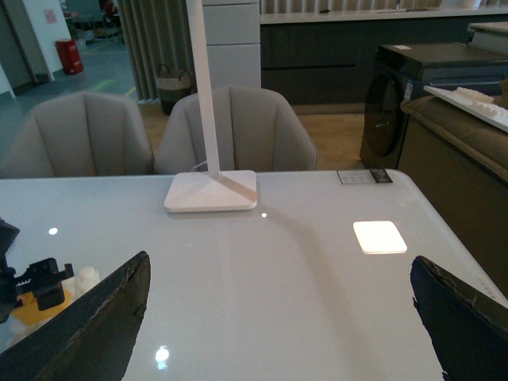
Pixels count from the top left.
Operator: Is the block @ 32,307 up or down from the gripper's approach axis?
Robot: The gripper should go down.
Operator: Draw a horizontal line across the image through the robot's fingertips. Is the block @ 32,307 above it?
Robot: No.
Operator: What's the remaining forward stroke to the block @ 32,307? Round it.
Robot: Close to 0.18 m.
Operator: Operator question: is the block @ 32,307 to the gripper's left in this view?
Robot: yes
